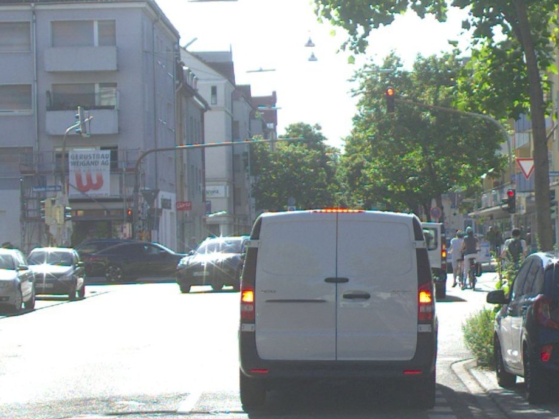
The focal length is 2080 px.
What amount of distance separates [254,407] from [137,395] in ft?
7.29

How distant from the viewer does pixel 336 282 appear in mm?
18780

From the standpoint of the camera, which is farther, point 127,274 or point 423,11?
point 127,274

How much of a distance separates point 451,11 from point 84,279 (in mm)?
30906

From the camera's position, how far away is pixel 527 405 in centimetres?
2044

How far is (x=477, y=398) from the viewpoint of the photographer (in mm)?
21545

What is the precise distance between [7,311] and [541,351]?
25.5 metres

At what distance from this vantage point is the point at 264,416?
1920cm

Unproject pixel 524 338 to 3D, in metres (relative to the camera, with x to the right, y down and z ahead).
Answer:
(2.60, 1.36, 22.07)

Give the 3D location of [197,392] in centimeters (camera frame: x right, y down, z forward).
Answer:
(-86, 190, 2173)

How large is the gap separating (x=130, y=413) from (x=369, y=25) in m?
10.6

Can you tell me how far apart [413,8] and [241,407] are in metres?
6.99

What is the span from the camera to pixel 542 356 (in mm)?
20104

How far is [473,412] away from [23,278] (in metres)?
29.1

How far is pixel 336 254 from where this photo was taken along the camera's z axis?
1882 cm

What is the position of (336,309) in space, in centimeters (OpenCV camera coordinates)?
(52, 89, 1872)

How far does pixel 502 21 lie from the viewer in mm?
26985

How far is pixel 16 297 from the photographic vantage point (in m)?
47.5

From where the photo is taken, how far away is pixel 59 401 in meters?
21.3
